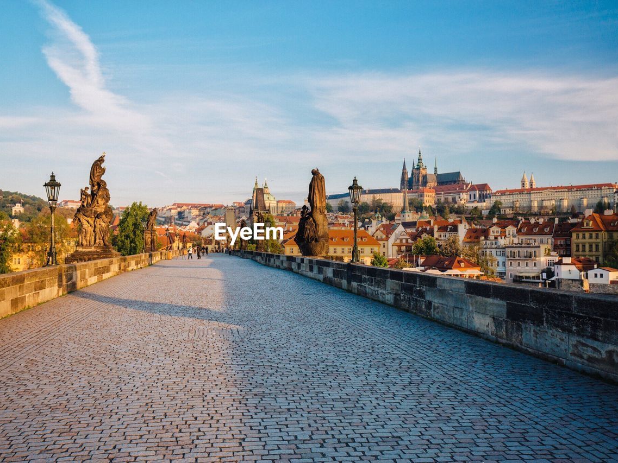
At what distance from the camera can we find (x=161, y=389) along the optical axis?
484cm

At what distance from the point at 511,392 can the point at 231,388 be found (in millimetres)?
2568

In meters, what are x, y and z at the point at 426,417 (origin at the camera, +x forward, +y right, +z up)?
(4.14, 0.93, -1.47)

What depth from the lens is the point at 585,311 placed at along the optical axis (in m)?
5.19

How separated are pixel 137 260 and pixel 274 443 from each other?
88.6 ft

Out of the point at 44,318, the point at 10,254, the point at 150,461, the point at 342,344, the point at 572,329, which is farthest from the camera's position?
the point at 10,254

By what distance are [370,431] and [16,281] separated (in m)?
8.57

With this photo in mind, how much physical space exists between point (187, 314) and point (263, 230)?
32.1 metres

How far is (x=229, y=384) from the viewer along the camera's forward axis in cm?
505

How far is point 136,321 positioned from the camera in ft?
29.9

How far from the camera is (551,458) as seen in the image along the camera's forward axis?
337cm

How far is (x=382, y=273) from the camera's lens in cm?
1152

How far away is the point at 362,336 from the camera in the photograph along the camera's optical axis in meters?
7.56

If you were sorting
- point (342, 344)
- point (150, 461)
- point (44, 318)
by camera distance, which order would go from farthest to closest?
point (44, 318) → point (342, 344) → point (150, 461)

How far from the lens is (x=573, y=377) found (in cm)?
518

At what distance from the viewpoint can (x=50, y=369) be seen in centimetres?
558

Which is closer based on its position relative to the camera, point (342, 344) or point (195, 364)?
point (195, 364)

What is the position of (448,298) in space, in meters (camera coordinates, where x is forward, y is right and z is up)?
(8.32, 2.22, -1.06)

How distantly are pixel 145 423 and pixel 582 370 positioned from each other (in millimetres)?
4224

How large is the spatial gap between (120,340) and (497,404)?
201 inches

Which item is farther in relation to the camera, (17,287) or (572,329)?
(17,287)

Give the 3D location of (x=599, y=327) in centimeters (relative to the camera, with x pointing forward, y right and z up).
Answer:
(501, 277, -92)
